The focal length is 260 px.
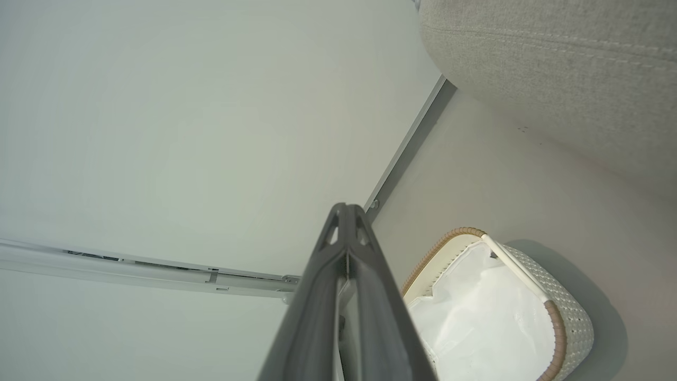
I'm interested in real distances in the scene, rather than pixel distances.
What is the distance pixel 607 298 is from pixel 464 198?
1.131 feet

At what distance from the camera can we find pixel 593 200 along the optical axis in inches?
16.14

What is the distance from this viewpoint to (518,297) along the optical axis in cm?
43.2

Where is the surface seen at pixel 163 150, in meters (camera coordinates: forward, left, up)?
(0.707, 0.479, 0.163)

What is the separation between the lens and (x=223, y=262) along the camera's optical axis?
1.012 meters

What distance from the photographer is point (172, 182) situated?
0.772 metres

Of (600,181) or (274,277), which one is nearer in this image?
(600,181)

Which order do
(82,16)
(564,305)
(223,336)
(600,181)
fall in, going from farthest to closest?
1. (223,336)
2. (82,16)
3. (600,181)
4. (564,305)

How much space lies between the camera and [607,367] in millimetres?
343

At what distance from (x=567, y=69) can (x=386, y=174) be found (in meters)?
0.693

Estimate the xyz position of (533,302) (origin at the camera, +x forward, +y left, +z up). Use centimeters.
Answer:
(39.9, -30.8, -14.6)

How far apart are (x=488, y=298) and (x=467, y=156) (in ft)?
1.202

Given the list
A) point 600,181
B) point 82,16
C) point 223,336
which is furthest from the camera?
point 223,336

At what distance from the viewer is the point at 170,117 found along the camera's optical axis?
0.662 m

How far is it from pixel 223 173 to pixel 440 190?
2.108 feet

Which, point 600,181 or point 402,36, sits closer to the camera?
point 600,181

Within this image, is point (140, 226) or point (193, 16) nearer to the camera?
point (193, 16)

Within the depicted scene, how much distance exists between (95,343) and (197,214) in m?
0.425

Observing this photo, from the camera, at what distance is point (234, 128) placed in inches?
28.11

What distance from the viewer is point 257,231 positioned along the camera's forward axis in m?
0.946

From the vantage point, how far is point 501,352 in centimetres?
44.2

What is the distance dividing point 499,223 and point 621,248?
8.16 inches

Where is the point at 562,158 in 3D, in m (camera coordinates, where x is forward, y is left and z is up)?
(0.469, -0.415, 0.094)
